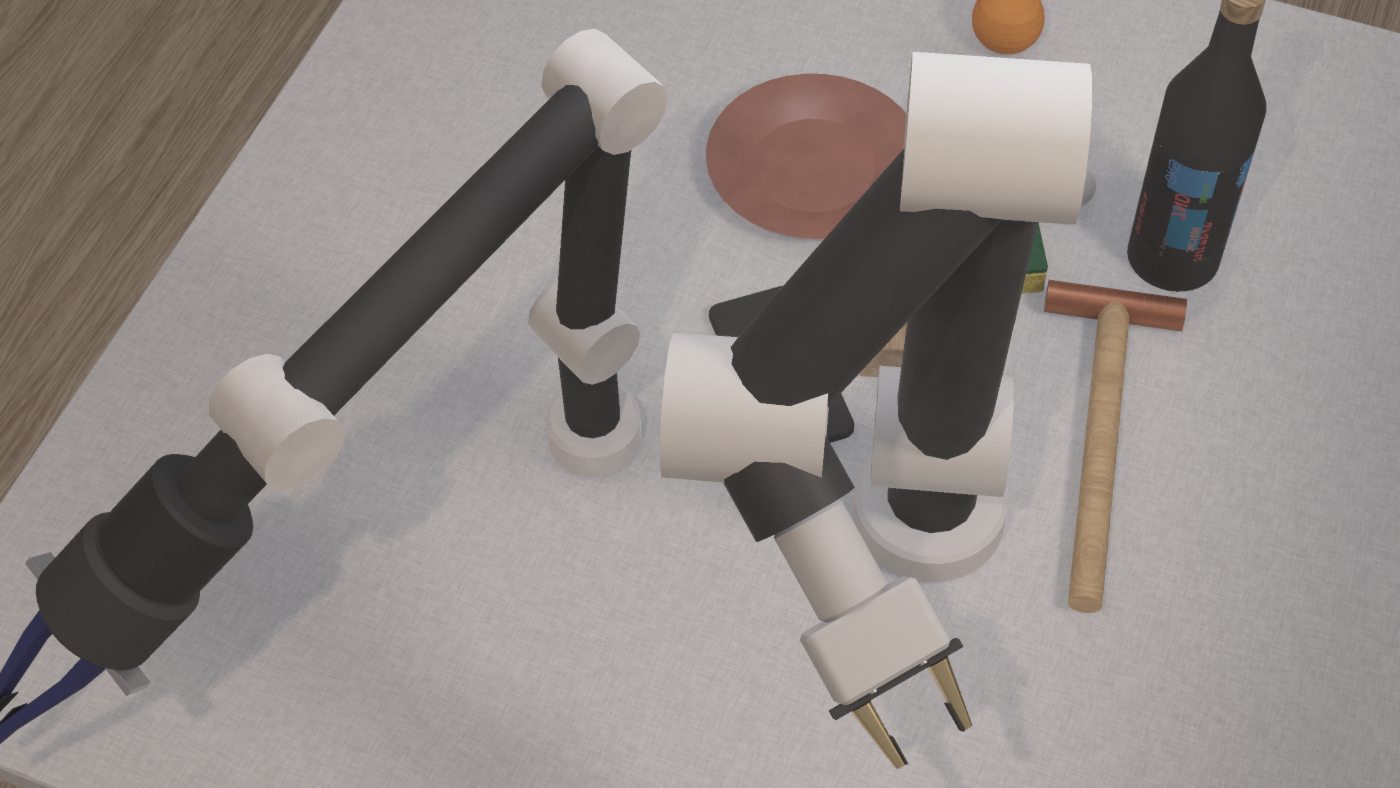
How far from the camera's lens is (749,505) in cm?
122.9

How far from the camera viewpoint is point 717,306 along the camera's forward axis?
67.47 inches

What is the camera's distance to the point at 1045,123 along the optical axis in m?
1.096

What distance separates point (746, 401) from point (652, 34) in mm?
764

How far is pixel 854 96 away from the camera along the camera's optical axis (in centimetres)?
183.2

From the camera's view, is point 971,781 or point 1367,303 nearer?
point 971,781

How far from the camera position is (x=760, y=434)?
3.966 feet

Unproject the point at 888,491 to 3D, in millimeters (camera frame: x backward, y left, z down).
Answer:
(-1566, -139, 72)

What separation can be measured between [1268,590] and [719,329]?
18.49 inches

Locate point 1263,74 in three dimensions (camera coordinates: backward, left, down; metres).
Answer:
(-1.858, -0.494, -0.280)

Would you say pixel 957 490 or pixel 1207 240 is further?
pixel 1207 240

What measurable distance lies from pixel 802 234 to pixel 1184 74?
0.339 meters

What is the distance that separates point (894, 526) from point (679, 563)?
6.44 inches

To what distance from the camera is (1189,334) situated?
5.582 ft

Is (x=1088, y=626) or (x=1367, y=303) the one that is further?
(x=1367, y=303)

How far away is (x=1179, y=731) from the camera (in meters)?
1.506

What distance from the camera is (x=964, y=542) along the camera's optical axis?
1.555 metres
